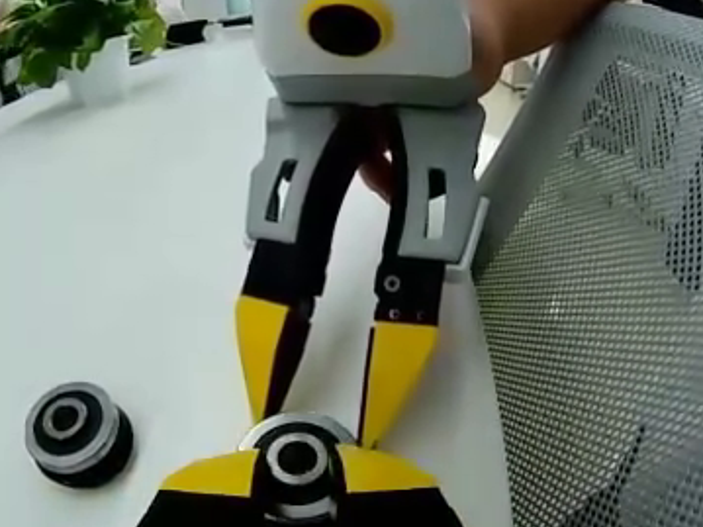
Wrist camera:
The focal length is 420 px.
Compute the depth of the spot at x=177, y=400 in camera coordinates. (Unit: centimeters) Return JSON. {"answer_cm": 15.8}
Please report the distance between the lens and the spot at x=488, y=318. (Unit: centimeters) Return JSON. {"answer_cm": 25.3}
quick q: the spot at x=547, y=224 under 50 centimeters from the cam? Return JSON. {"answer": true}
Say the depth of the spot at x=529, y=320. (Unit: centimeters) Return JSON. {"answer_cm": 21.9}
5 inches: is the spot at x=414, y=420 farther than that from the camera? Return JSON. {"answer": true}
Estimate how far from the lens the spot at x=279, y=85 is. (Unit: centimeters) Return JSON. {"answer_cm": 14.6}
